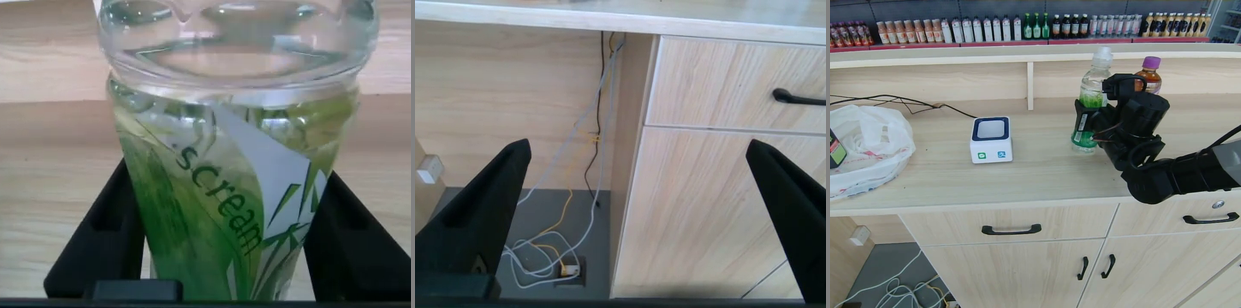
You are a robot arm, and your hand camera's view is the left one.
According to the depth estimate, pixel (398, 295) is 6.6 cm from the camera.
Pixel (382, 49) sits 35.8 cm from the camera.
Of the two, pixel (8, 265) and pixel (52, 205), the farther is pixel (52, 205).
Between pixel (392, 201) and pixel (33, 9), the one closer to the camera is pixel (392, 201).
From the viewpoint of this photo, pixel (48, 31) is 41.0 cm away.
